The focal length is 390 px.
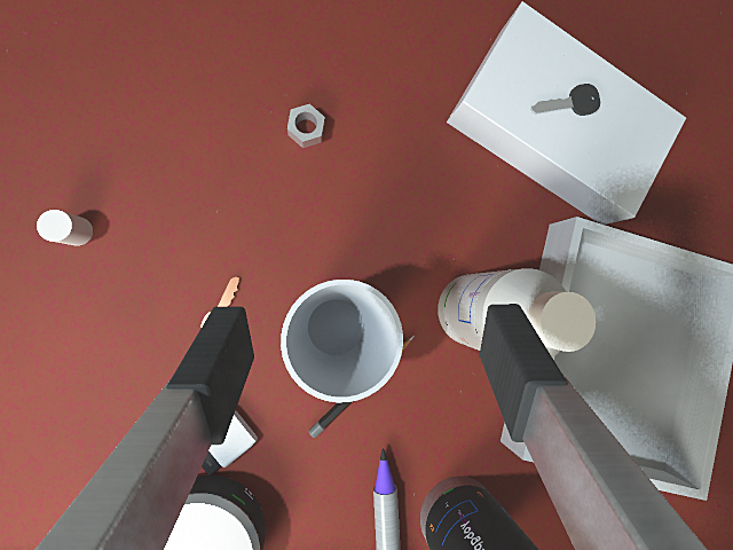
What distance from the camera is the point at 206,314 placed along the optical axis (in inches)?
11.33

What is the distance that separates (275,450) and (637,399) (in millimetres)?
301

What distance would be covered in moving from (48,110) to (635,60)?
47.7 cm

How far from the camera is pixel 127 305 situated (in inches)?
11.18

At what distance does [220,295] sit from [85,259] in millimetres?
97

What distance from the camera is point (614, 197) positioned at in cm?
29.8

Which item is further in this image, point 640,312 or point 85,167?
point 640,312

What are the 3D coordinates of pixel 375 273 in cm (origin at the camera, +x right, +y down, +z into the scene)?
(0.7, -0.1, 30.9)

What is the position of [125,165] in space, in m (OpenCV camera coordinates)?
(-0.177, -0.080, 0.288)

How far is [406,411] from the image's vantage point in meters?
0.307

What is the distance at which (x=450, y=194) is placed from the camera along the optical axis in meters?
0.319

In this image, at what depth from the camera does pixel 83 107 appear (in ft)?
0.936

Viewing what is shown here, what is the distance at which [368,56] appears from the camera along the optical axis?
1.032 feet

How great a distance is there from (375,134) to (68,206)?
23.3 cm

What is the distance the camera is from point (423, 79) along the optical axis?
1.050 feet

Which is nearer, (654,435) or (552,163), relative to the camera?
(552,163)

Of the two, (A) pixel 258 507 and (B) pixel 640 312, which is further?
(B) pixel 640 312
